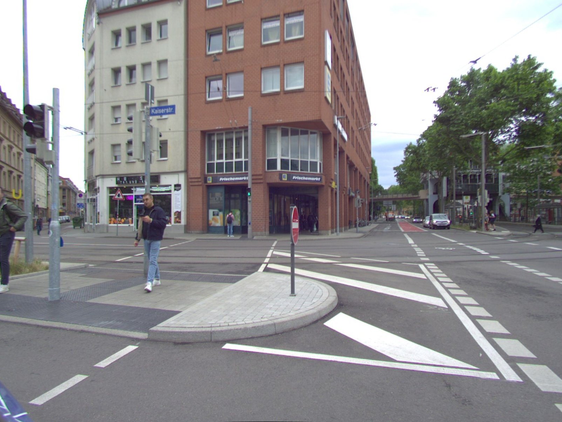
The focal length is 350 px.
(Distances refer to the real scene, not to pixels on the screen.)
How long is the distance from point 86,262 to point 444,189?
69404mm

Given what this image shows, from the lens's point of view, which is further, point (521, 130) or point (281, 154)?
point (521, 130)

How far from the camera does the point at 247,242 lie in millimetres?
20599

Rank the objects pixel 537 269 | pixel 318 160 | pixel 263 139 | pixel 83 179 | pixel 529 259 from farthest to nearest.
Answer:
pixel 83 179 → pixel 318 160 → pixel 263 139 → pixel 529 259 → pixel 537 269

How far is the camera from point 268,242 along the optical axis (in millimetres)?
20718

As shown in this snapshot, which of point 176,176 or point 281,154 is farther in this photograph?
point 176,176

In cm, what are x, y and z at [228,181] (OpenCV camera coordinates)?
(-375, -201, 2462)

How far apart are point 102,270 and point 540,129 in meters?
36.0

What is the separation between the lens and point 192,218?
25.2 metres

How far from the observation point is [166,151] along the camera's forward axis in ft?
97.9

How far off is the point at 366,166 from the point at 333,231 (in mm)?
35298

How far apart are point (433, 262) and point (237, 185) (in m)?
16.4

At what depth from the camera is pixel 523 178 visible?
5838 cm

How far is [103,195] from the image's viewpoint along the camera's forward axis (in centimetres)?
2746

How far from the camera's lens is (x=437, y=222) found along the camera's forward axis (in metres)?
40.3

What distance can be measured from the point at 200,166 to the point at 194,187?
64.2 inches

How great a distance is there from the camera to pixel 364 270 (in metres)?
9.01

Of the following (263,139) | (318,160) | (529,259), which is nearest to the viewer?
(529,259)

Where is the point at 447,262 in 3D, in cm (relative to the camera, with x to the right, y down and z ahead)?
(499, 149, 1070)

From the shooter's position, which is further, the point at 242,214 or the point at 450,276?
the point at 242,214

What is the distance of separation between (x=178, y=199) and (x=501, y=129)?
2855cm

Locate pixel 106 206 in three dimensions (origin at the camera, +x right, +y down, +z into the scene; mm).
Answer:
(-13886, -373, 27412)

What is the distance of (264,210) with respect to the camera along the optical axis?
2360 centimetres
